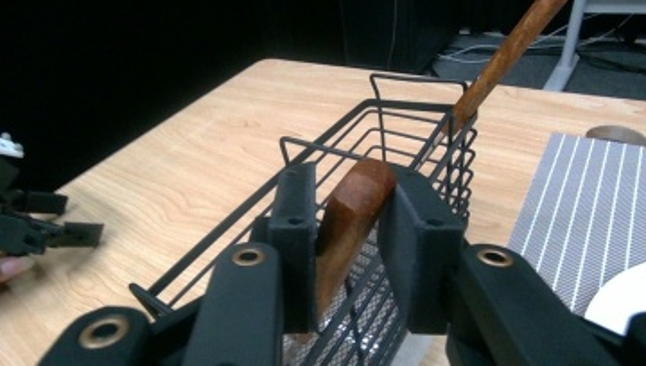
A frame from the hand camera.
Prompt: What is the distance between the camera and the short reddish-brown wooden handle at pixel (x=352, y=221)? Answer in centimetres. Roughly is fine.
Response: Its depth is about 9 centimetres.

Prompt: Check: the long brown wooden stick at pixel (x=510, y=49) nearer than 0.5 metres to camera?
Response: Yes

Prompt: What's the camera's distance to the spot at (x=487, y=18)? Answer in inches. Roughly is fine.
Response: Roughly 81 inches.

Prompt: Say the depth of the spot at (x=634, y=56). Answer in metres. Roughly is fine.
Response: It's about 1.73 metres away.

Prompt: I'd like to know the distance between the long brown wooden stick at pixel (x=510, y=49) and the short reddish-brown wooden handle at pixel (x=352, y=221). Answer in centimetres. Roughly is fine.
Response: The distance is about 17 centimetres.

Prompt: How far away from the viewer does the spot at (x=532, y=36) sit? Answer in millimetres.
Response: Around 204 millimetres.

